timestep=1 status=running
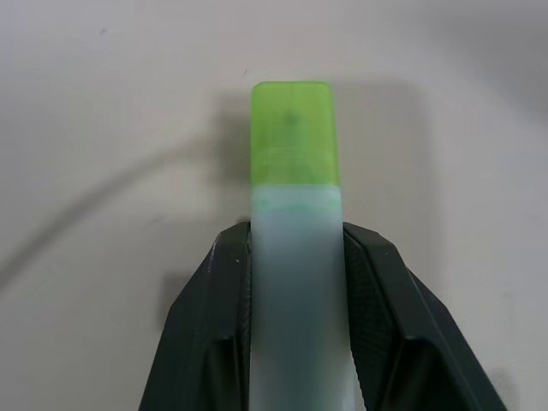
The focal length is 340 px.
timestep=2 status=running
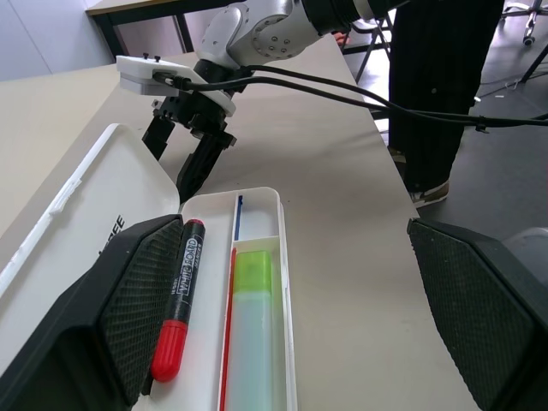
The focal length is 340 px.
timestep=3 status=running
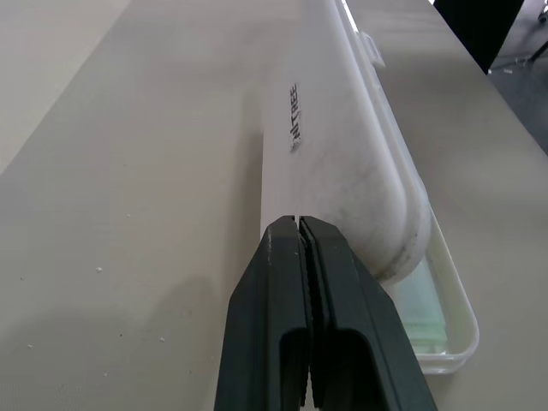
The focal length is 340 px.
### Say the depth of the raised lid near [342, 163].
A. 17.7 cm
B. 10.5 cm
B

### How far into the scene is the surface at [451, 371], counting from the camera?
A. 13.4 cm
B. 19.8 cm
A

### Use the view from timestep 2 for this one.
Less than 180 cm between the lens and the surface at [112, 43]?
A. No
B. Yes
B

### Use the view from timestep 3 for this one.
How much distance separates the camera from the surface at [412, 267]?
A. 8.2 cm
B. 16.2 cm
A

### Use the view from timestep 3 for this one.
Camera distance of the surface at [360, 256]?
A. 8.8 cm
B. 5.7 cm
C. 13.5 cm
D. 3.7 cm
A

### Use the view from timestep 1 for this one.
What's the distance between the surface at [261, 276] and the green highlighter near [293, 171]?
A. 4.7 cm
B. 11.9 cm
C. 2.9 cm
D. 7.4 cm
C

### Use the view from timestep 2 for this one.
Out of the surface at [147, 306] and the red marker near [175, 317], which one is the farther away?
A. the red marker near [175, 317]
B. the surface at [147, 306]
A

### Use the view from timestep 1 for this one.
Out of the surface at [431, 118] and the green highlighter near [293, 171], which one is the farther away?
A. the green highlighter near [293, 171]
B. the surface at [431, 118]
B

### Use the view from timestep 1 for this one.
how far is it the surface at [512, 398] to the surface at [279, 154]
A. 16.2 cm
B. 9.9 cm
B

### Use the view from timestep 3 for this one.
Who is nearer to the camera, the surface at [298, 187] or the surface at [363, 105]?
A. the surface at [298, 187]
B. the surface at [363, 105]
B

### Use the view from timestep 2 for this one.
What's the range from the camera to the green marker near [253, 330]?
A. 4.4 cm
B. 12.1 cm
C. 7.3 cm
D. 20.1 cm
D

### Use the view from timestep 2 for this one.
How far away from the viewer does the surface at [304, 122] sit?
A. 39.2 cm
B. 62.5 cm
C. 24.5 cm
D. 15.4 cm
A

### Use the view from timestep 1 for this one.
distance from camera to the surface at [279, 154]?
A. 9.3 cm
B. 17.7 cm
A

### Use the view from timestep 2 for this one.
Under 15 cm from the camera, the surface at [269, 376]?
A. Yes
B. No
B

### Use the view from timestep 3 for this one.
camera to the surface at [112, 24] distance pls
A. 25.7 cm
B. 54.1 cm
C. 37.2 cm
C

